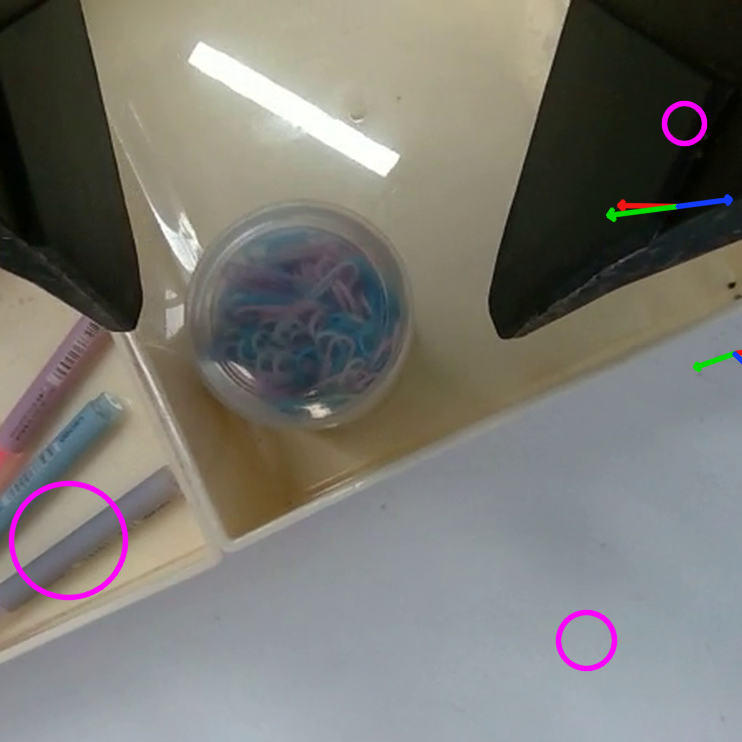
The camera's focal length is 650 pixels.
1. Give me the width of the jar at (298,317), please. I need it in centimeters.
Close to 5.7 cm.
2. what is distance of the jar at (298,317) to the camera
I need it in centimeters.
The depth is 16.7 cm.
